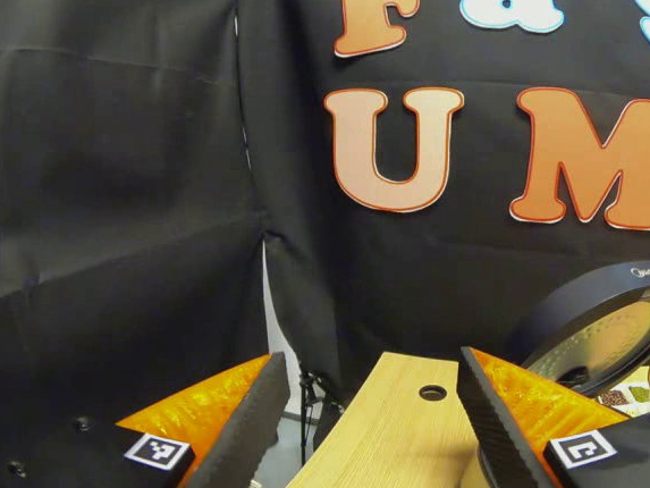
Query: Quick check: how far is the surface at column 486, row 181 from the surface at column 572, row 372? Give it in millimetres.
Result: 502 millimetres
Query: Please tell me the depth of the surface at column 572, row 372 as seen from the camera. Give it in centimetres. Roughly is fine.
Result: 32 centimetres
